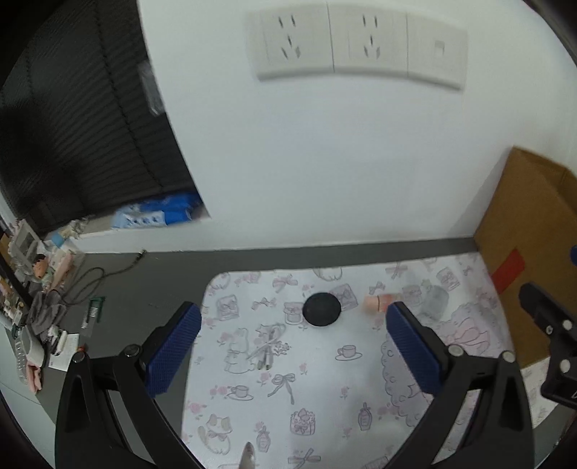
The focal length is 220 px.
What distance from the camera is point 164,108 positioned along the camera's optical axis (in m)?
0.214

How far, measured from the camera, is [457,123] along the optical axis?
0.203m

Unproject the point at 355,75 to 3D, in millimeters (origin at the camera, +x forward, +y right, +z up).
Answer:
(184, 65, 174)

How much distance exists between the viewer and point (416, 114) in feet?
0.678

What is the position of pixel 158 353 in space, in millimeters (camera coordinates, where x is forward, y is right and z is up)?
(64, -51, -43)

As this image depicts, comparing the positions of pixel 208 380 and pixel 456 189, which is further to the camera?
pixel 456 189

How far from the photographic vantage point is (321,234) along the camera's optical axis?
37.7 centimetres

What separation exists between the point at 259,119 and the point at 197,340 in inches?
12.70

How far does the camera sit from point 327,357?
263 millimetres

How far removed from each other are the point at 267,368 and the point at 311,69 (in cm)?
36.4

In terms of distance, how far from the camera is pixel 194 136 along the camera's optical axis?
243 millimetres

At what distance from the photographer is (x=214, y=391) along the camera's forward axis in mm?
240

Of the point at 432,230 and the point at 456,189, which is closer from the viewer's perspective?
the point at 456,189

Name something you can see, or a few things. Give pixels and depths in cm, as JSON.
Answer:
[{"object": "black round disc", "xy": [322, 309], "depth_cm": 29.7}, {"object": "small peach bottle", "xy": [379, 302], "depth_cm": 28.3}, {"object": "patterned mat", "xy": [325, 379], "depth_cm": 24.2}]

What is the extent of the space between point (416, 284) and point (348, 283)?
0.114m

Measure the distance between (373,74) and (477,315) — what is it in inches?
14.79

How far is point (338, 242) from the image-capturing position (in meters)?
0.389

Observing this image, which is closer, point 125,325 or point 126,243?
point 125,325
